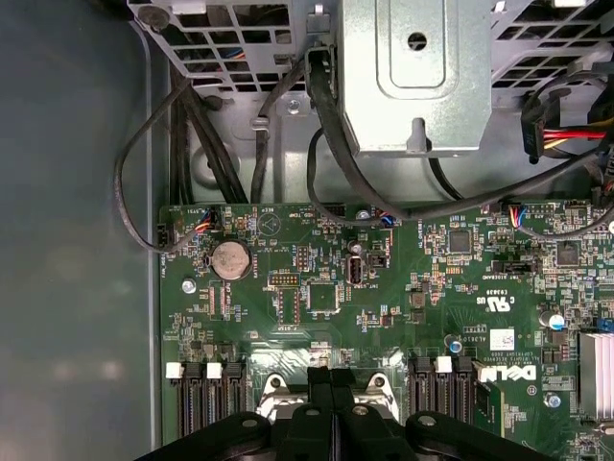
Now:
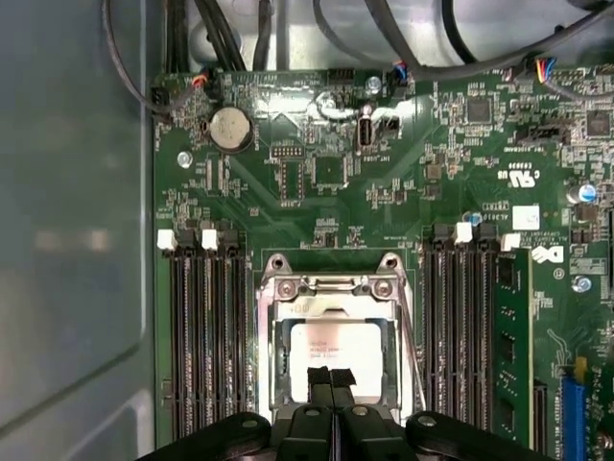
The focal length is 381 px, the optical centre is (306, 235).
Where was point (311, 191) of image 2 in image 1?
[306, 316]
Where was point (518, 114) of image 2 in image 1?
[495, 245]
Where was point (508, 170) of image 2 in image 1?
[486, 296]
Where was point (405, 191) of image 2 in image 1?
[392, 316]
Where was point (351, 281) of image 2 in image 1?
hidden
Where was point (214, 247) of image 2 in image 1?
[218, 376]
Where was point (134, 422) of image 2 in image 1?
out of view
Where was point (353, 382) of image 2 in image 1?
out of view
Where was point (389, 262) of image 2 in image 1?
[377, 380]
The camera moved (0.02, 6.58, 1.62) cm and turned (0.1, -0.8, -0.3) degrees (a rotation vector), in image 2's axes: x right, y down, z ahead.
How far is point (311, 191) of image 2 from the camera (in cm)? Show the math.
Same point in image 1: (306, 316)
Lens distortion: small
Corrected for the turn = (306, 316) rotated by (-0.1, 0.8, 0.3) degrees = (311, 317)
Disparity in y = 317 - 191 = 126 px
Pixels from centre = 317 - 235 = 82 px
Depth = (focal length * move down - pixels from centre * move ahead) / disparity = (381 * 6.58 - 82 * 1.62) / 126 = (2506.98 - 132.84) / 126 = 2374.14 / 126 = 18.8 cm
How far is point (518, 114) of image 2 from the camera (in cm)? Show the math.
Same point in image 1: (495, 245)
Lens distortion: small
Corrected for the turn = (495, 245) rotated by (-0.1, 0.8, 0.3) degrees = (502, 247)
Disparity in y = 247 - 114 = 133 px
Pixels from centre = 247 - 235 = 12 px
Depth = (focal length * move down - pixels from centre * move ahead) / disparity = (381 * 6.58 - 12 * 1.62) / 133 = (2506.98 - 19.44) / 133 = 2487.54 / 133 = 18.7 cm
